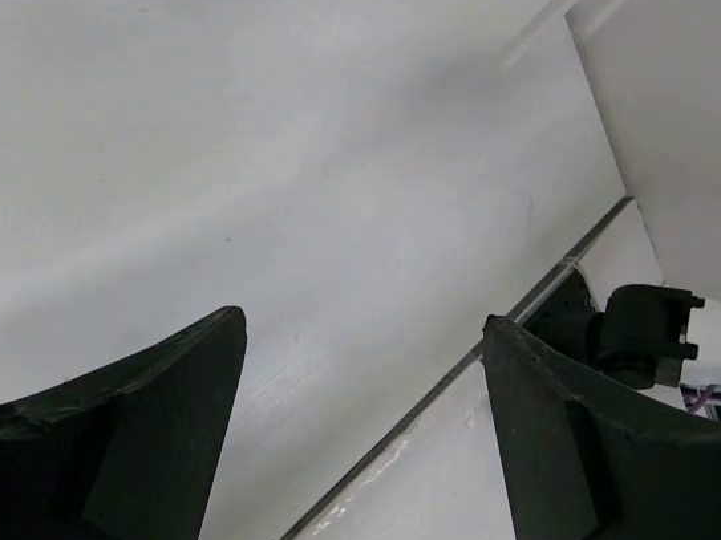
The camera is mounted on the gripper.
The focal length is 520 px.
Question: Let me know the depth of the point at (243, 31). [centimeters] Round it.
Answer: 38

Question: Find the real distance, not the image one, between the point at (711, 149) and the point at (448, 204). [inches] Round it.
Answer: 15

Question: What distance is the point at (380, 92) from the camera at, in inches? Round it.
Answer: 18

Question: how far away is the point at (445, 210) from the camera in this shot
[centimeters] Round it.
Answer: 48

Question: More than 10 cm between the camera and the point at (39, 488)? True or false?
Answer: False

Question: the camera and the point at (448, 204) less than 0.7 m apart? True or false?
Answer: True

